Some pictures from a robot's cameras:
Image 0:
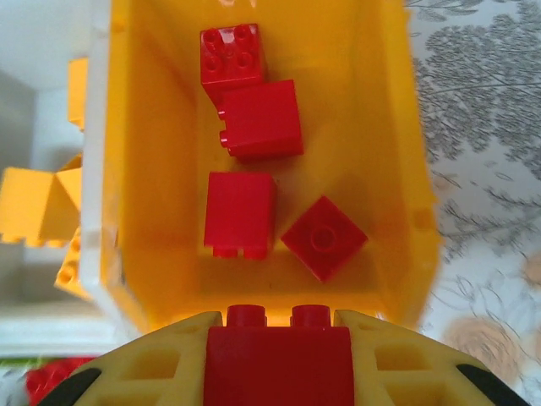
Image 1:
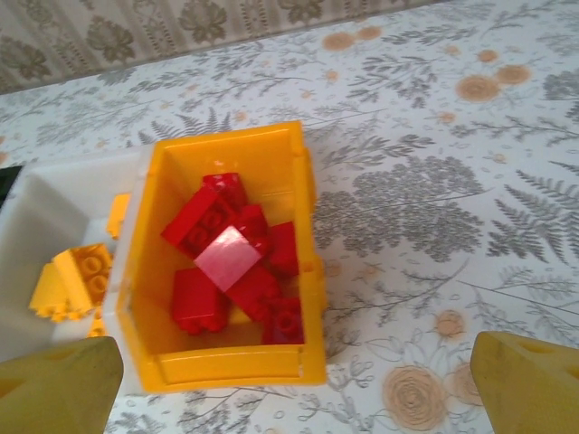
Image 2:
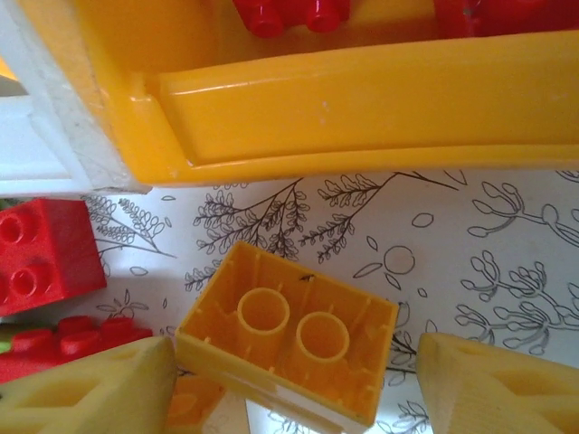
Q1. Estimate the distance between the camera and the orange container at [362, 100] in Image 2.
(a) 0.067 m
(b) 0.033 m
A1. (a)

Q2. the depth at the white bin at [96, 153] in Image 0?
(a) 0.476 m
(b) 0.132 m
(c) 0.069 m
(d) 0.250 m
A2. (b)

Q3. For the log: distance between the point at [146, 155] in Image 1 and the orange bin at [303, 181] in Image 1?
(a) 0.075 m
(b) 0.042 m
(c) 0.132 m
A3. (c)

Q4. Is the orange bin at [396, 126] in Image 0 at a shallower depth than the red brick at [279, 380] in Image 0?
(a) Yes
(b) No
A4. (b)

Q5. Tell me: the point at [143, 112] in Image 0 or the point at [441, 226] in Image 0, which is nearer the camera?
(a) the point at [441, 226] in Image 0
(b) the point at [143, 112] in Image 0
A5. (b)

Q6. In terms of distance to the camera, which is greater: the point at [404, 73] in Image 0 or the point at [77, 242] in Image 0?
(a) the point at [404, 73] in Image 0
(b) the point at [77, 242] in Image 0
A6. (b)

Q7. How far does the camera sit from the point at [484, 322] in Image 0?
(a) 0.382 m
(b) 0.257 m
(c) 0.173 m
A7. (c)

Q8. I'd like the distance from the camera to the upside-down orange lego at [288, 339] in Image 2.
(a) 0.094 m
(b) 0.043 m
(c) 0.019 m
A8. (a)

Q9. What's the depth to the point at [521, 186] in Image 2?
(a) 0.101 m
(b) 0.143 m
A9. (a)

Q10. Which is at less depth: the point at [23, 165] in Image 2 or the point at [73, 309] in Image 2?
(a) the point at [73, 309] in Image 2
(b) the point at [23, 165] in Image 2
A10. (b)

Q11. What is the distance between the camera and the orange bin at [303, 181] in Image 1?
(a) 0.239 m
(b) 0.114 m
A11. (a)

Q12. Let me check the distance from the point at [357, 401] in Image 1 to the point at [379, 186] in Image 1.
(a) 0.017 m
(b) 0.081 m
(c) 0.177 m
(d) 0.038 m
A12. (c)

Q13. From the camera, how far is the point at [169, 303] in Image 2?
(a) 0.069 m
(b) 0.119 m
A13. (b)

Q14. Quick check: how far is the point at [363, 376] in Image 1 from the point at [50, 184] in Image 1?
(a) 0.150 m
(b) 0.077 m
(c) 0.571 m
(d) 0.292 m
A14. (d)

